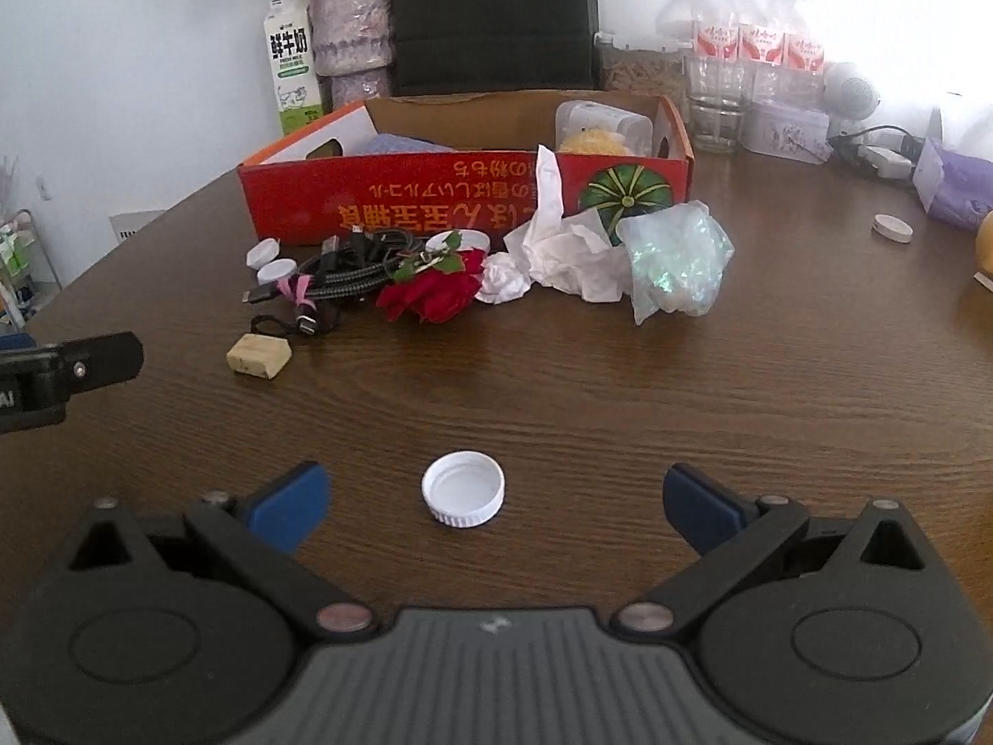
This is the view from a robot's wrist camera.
Imagine a barrier running down the left edge of the frame. Which would be nearer to it sideways, the loose cap near x=893, y=228 or the white bottle cap near x=463, y=487?

the white bottle cap

To centre the yellow eraser by extending the frame, which side should I extend, left or right?

left

To slide the white bottle cap near x=463, y=487 horizontally in the image until it touches the loose cap near x=893, y=228, which way does the white bottle cap near x=463, y=487 move, right or left?

right

If you had to point to where the yellow eraser is, would you point right or left of centre?

left

Pulled directly away from the camera, would the loose cap near x=893, y=228 lead the way ahead of the white bottle cap near x=463, y=487?

yes

Suppose someone insists the loose cap near x=893, y=228 is not farther from the camera than the white bottle cap near x=463, y=487. Are they wrong or right?

wrong

